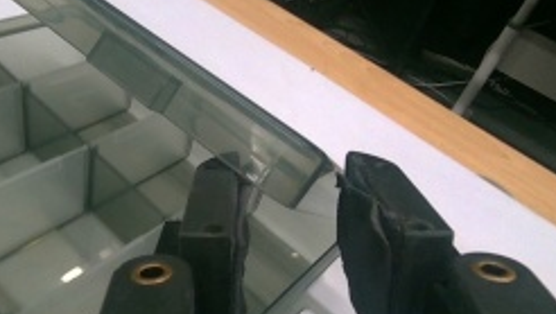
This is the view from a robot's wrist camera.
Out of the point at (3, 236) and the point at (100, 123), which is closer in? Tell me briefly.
The point at (3, 236), it seems.
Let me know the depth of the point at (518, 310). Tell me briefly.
About 2.4 in.
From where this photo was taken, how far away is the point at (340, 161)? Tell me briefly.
11.9 in.
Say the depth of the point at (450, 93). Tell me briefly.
Around 72.1 in.
